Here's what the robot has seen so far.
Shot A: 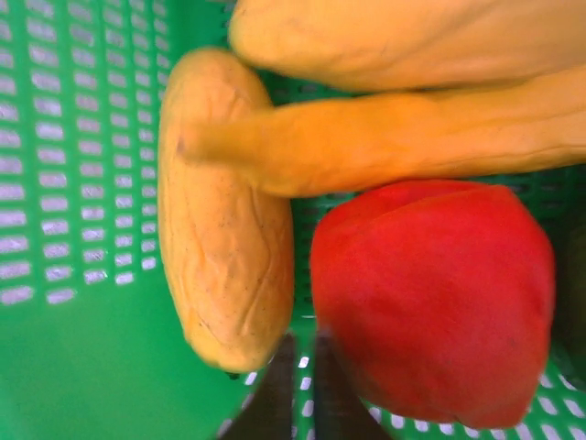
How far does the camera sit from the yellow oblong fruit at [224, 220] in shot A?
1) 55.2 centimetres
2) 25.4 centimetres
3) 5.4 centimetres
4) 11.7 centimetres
4
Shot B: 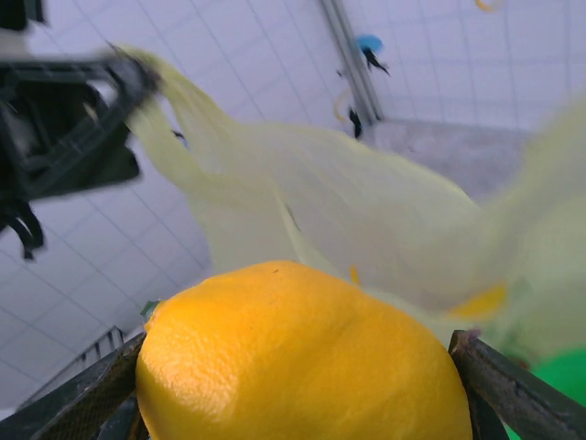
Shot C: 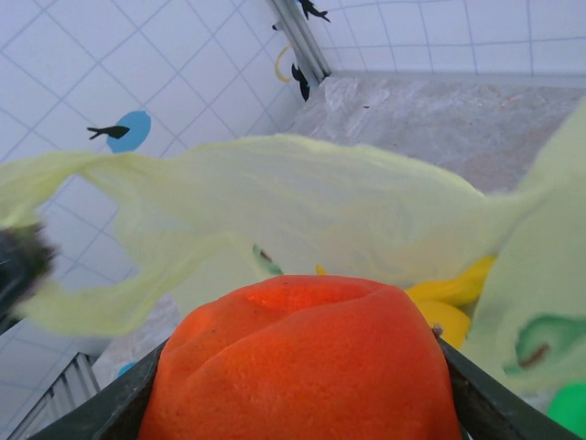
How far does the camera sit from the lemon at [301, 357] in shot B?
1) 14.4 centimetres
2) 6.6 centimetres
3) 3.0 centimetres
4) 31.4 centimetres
2
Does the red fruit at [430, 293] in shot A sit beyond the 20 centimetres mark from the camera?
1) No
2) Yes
1
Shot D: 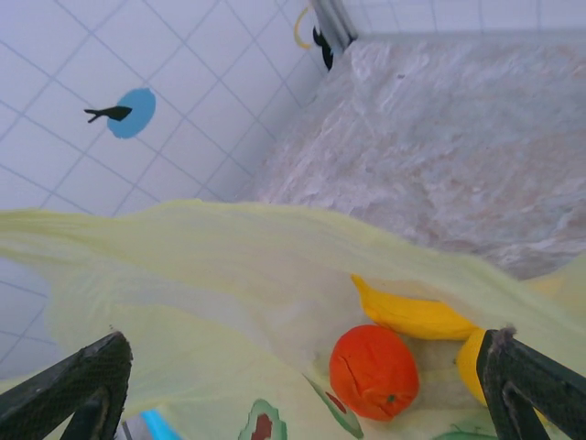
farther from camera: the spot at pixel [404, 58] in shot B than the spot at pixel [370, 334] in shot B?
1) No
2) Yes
2
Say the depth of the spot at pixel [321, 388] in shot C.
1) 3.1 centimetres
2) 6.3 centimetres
2
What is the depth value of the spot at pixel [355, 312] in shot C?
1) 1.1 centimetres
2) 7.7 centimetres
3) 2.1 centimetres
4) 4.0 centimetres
2
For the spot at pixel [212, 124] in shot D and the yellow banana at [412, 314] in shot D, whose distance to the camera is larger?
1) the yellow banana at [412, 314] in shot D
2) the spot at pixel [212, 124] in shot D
2
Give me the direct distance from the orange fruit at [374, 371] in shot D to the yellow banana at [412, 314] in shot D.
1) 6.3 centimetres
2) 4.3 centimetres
1
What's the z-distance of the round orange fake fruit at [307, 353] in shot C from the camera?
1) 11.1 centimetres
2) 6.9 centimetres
2
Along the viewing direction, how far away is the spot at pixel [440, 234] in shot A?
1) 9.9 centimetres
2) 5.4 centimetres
1
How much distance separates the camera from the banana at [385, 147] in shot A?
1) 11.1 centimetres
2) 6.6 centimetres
1
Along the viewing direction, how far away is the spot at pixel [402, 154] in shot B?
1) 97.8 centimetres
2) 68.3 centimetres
2
